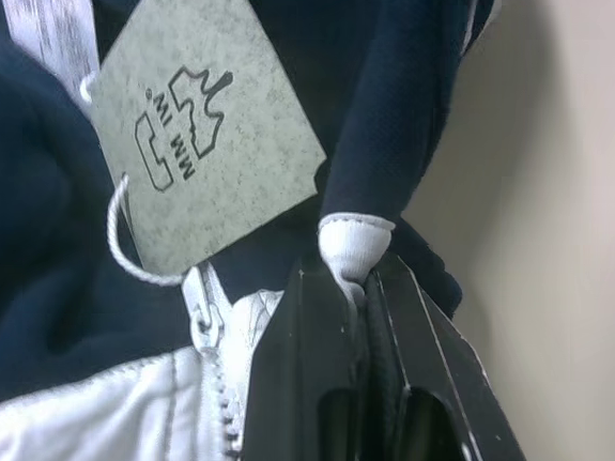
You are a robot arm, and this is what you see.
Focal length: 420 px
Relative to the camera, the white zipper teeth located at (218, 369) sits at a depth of 9.4 cm.
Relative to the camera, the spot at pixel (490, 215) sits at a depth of 13.7 cm.
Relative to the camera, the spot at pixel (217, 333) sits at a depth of 9.5 cm.
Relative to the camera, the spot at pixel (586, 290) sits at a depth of 12.1 cm.
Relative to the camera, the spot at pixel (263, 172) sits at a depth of 9.3 cm.
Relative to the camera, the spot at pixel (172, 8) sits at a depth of 10.1 cm.
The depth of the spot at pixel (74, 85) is 14.5 cm.
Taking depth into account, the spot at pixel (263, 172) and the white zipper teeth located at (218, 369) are 4.5 cm apart.
